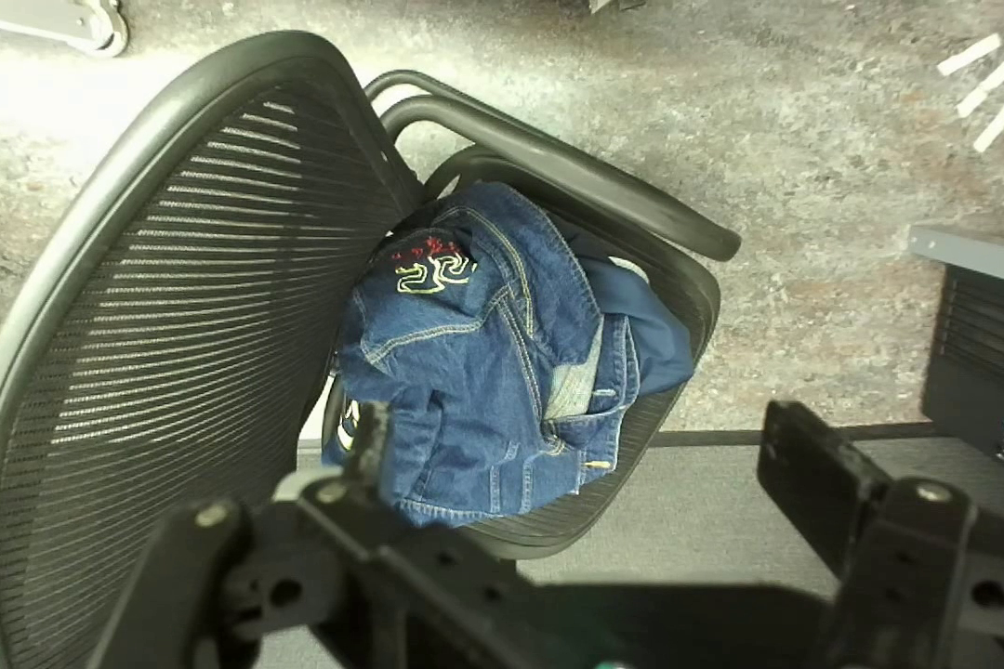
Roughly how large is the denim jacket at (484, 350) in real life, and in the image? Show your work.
Real size ≈ 41.1 cm
Edges: (432, 204), (541, 505)
Apparent size = √((541 - 432)² + (505 - 204)²) = 320 px
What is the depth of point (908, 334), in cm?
130.0
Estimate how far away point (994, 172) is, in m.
1.216
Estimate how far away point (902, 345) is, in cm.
130.6
